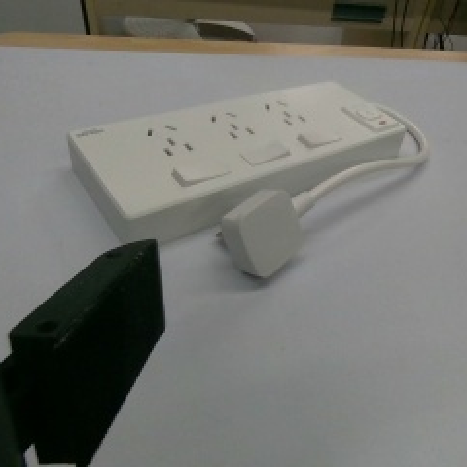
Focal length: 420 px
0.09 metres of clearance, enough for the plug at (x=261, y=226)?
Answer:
yes
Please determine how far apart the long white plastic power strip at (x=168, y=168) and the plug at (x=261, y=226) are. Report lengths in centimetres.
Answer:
roughly 7.0 centimetres
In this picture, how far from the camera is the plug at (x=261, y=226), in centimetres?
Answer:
roughly 20.3 centimetres
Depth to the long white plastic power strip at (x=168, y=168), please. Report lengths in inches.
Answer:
roughly 9.2 inches
